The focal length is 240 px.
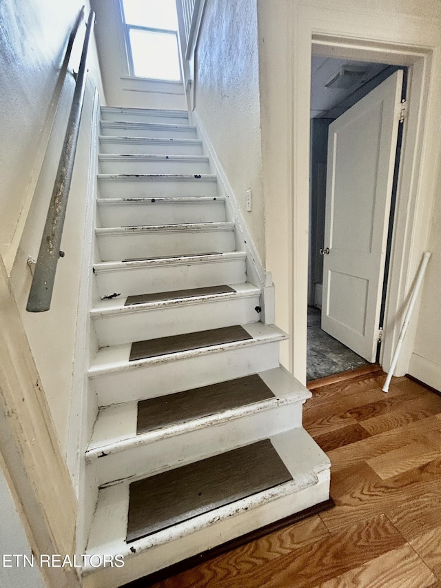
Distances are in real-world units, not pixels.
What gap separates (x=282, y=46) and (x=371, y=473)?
1.98 metres

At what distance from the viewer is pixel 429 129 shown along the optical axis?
4.60ft

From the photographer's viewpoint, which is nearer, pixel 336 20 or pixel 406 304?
pixel 336 20

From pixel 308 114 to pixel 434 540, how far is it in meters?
1.81

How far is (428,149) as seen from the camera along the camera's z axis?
4.67ft

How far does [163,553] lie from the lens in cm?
80

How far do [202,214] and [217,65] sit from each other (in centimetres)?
102

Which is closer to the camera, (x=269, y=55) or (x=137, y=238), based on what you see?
(x=269, y=55)

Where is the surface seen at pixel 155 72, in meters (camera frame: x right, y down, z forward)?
(-0.94, -3.20, 3.54)

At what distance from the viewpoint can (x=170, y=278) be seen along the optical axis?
1421 millimetres

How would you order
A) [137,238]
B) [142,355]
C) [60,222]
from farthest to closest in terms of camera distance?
[137,238]
[142,355]
[60,222]

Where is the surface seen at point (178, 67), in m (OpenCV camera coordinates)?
(-0.62, -3.37, 3.64)

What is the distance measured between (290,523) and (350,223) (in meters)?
1.92

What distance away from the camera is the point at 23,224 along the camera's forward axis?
0.66 meters

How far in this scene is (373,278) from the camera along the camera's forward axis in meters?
1.78

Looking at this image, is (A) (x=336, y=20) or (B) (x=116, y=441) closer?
(B) (x=116, y=441)

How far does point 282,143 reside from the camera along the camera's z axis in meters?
1.20

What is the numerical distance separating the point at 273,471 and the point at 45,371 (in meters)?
0.86

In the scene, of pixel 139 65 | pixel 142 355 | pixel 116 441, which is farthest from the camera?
pixel 139 65

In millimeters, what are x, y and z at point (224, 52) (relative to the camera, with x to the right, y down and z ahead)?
(28, -1498, 1521)

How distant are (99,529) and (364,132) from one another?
2.54 m

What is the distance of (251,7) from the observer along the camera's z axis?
112cm

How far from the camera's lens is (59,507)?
624mm
